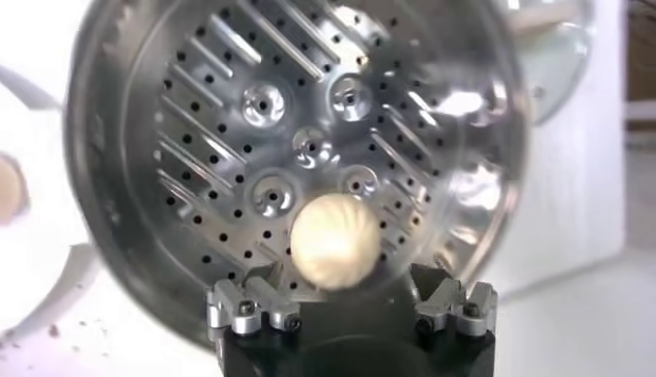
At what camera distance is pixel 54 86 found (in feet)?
1.191

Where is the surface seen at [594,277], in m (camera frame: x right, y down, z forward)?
(0.425, 0.141, 0.532)

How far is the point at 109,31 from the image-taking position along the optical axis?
19.6cm

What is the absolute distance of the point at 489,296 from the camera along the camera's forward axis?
0.162m

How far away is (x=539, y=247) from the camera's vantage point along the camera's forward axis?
567 millimetres

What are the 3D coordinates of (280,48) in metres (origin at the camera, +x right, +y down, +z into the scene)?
(-0.039, -0.113, 0.275)

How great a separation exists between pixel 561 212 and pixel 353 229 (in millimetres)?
483

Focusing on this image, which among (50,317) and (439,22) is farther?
(50,317)

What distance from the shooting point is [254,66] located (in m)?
0.272

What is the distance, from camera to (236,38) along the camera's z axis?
0.266 m

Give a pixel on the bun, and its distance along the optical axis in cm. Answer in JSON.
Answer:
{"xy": [331, 241], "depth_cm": 26.4}

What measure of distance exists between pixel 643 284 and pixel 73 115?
70.8 cm

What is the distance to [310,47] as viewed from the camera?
0.280 m

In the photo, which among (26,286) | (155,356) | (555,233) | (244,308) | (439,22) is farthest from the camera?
(555,233)

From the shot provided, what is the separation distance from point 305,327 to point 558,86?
58.1cm

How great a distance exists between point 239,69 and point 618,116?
64.2 centimetres

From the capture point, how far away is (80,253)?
1.239ft

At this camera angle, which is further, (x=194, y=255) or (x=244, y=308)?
(x=194, y=255)
